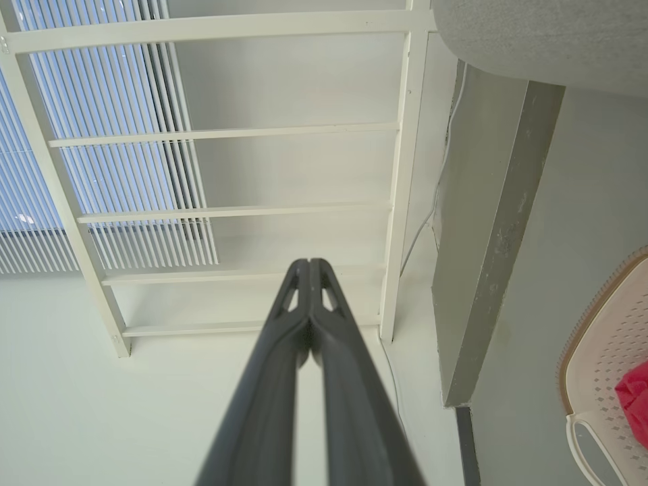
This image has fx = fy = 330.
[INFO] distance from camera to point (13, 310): 103.0 cm
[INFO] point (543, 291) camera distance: 70.3 cm
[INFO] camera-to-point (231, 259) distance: 111.7 cm
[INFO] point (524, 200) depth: 71.2 cm
